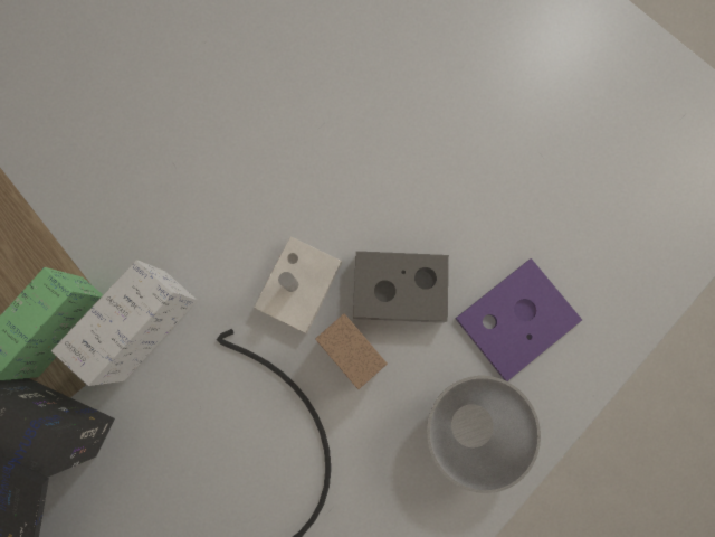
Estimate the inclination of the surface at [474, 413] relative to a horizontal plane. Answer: 0°
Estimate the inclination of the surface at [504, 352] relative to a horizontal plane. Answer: 0°
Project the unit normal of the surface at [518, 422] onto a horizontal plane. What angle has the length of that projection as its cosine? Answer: 32°
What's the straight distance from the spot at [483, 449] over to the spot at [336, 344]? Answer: 7.5 in
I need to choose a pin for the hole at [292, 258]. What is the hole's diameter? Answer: 0.5 in
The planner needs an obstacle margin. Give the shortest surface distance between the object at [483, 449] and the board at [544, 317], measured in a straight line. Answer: 0.9 in
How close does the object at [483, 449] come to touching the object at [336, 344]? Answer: 2.3 in
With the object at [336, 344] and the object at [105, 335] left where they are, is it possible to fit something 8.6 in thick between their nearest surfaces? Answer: No
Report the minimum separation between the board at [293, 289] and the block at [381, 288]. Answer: 0.6 in
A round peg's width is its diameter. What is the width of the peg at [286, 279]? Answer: 0.6 in
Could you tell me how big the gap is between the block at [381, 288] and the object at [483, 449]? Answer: 2.4 in
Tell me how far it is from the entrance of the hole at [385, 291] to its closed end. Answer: 0.6 in
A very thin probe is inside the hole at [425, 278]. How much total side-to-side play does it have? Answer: 0.9 in
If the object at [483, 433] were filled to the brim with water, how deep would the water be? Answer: 2.0 in
